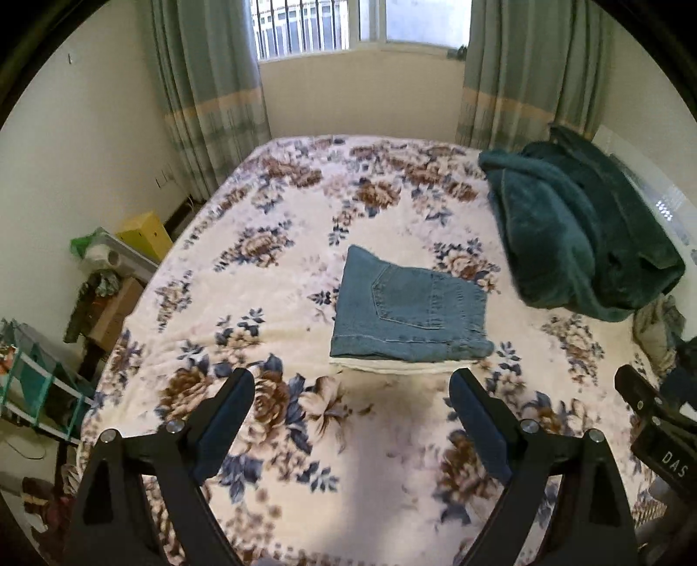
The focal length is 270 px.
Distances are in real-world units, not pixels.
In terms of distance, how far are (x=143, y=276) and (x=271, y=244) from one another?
0.821m

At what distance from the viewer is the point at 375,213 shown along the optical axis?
0.684 meters

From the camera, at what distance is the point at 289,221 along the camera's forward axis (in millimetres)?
682

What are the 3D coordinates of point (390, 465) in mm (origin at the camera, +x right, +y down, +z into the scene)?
(58, 246, 323)

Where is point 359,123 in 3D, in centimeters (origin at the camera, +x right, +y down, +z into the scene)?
(4.8, -85.5, 114.4)

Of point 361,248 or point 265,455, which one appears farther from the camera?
point 361,248

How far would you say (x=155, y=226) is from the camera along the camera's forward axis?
102.6 centimetres

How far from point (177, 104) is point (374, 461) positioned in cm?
172.5

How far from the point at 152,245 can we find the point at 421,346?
1269 mm

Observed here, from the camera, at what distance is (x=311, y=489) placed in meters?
0.301

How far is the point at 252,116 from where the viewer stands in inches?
43.21

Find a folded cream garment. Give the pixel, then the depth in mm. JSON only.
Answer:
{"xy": [401, 365], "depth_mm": 421}

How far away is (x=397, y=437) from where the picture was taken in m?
0.349

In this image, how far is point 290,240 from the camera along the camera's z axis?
0.633 m

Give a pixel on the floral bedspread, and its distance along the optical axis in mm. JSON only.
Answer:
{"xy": [304, 435], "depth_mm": 354}

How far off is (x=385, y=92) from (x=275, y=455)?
1389 millimetres

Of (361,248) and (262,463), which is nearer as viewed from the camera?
(262,463)

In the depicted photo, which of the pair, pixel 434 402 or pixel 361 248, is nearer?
pixel 434 402

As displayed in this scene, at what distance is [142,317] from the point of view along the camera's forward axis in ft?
1.735
